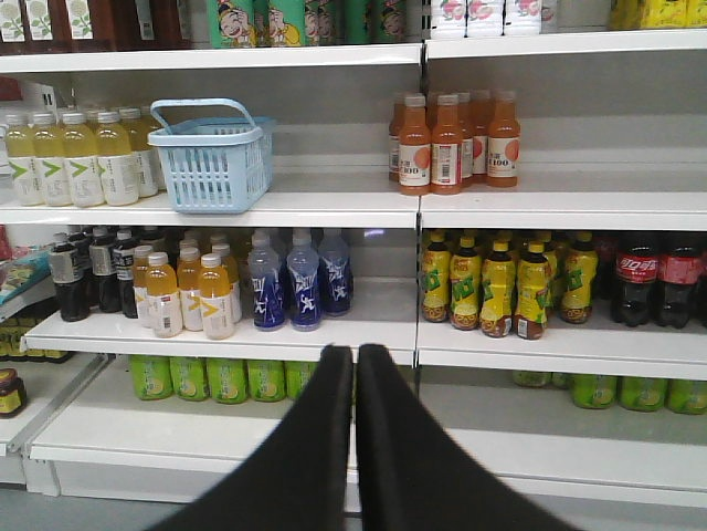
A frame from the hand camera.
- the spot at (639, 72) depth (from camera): 120.6 cm
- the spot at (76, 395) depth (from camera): 145.9 cm
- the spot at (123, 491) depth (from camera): 130.6 cm
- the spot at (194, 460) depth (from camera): 121.7 cm
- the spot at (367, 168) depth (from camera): 136.1 cm
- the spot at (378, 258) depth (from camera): 145.3 cm
